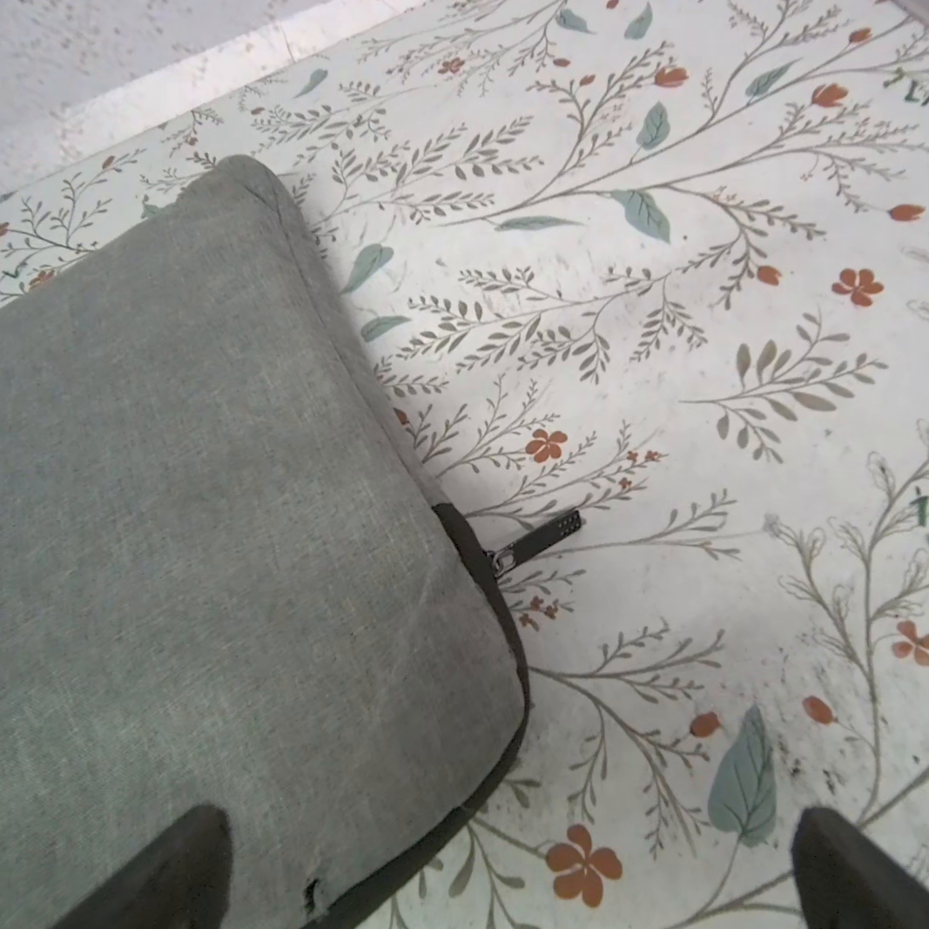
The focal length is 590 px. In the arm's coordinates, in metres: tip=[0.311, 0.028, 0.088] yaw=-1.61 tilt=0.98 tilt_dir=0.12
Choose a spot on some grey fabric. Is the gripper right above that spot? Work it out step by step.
Grey fabric: pixel (88, 589)
Spot straight below the gripper: (580, 855)
Gap right in the image ≈ -0.154 m
Gap up in the image ≈ 0.071 m
Image right, in the arm's axes = (cos(yaw), sin(yaw)) = (cos(-1.61), sin(-1.61)) = (-0.039, -0.999)
Image up, in the arm's axes = (-sin(yaw), cos(yaw)) = (0.999, -0.039)
Move = gap right * image right + gap up * image up = -0.154 * (-0.039, -0.999) + 0.071 * (0.999, -0.039) = (0.077, 0.151) m
Goal = tip + move = (0.311, 0.028) + (0.077, 0.151) = (0.388, 0.179) m
Length of the move = sqrt(0.077^2 + 0.151^2) = 0.169 m
Lined up (within 0.02 m)? 0.169 >= 0.02, so no
